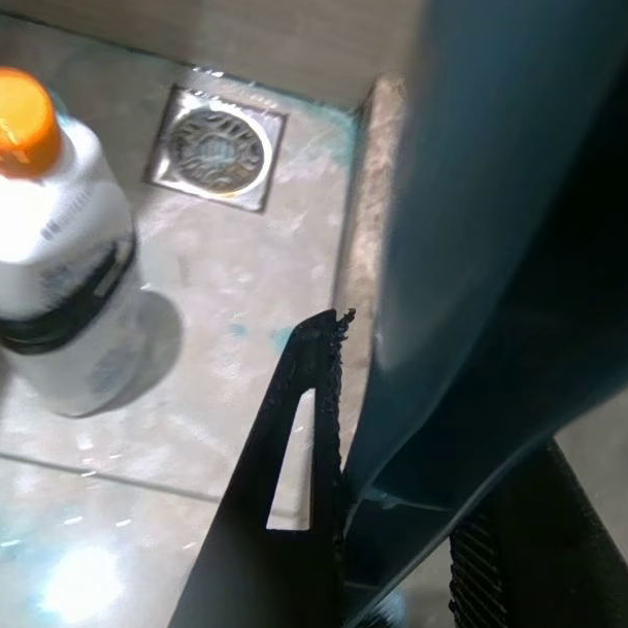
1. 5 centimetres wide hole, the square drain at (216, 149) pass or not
no
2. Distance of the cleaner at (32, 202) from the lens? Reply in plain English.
28.0 centimetres.
